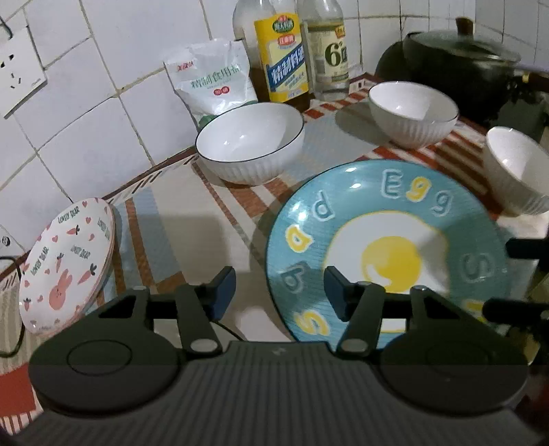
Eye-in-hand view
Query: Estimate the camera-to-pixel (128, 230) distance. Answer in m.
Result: 0.275 meters.
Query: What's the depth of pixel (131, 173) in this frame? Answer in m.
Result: 0.353 meters.
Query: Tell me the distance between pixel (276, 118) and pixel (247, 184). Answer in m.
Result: 0.092 meters.
